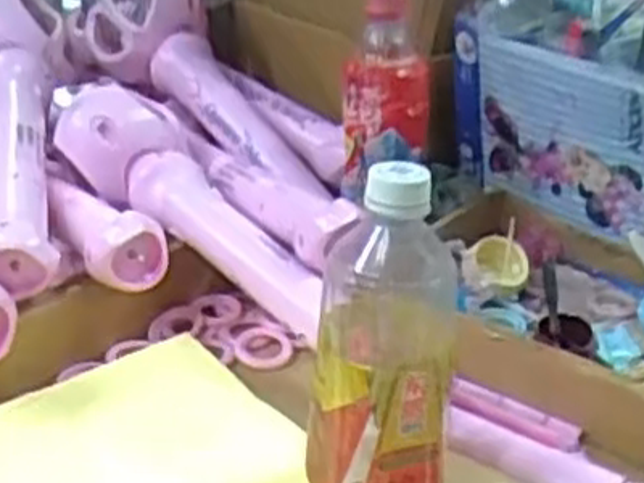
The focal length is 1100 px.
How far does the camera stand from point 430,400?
54.2cm

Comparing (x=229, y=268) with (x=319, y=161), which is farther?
(x=319, y=161)

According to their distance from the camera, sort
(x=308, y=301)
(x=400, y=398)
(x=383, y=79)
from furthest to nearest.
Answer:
(x=383, y=79) > (x=308, y=301) > (x=400, y=398)

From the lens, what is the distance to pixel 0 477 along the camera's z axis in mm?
578

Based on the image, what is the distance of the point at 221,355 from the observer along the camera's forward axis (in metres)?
0.71

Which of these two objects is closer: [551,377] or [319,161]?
[551,377]

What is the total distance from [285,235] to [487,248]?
0.578 ft

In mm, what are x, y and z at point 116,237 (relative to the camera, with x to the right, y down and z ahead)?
(-124, -2, 676)

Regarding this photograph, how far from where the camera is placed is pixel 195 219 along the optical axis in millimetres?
730

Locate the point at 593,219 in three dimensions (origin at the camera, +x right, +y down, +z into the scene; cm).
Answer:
(20.1, -1.6, 80.6)

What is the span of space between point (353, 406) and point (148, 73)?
0.44 m

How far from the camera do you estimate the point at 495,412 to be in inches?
25.28

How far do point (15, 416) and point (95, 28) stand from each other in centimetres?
38.2

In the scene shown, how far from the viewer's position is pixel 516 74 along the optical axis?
81.9cm

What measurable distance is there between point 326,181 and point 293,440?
0.938ft

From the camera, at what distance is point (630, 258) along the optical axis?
2.625 feet

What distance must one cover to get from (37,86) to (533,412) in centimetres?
42.2

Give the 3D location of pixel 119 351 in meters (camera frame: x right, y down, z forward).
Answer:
(-0.129, 0.071, 0.713)

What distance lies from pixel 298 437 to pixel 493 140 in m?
0.33

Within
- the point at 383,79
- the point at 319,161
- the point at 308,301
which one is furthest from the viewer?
the point at 319,161

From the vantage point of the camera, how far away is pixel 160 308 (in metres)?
0.73

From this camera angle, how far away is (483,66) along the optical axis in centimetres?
85.2

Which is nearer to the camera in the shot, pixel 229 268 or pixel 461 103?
pixel 229 268
